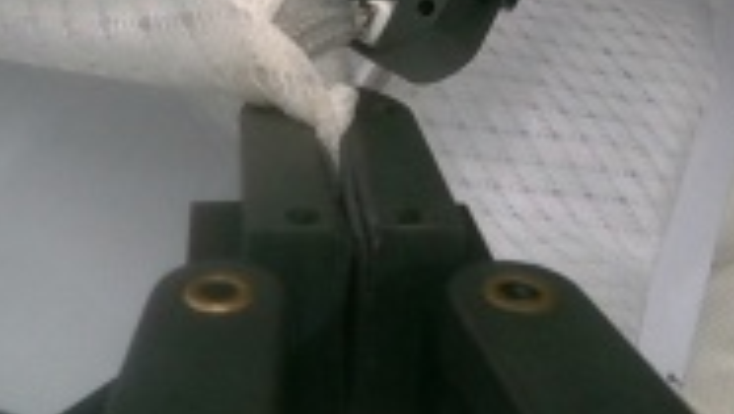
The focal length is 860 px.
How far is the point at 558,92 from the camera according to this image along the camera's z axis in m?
0.222

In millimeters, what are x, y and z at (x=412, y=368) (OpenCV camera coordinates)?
(4, 15, 82)

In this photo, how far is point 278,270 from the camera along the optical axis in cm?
8.1

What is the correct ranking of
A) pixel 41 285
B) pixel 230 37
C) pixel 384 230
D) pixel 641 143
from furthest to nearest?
pixel 641 143
pixel 41 285
pixel 230 37
pixel 384 230

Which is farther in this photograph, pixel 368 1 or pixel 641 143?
pixel 641 143

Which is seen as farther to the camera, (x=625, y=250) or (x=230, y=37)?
(x=625, y=250)

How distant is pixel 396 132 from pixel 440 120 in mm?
107

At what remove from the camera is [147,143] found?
0.182 meters

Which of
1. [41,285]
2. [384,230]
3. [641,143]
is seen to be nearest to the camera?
[384,230]

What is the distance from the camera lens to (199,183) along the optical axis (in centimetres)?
18.1

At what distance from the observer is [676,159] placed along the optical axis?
22.2 cm

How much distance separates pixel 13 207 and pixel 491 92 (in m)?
0.116

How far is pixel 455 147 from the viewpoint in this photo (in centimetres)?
20.4

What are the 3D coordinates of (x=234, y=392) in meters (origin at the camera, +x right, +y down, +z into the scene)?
(-0.010, 0.013, 0.062)

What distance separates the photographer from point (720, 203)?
219mm

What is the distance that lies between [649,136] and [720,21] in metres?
0.055

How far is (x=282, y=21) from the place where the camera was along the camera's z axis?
11.6 centimetres

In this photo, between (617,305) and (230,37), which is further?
(617,305)

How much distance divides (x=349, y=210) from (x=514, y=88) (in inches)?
5.40

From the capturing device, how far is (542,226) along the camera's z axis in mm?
200

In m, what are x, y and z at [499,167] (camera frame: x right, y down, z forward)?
(0.030, -0.010, 0.205)

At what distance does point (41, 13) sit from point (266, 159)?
5.9cm
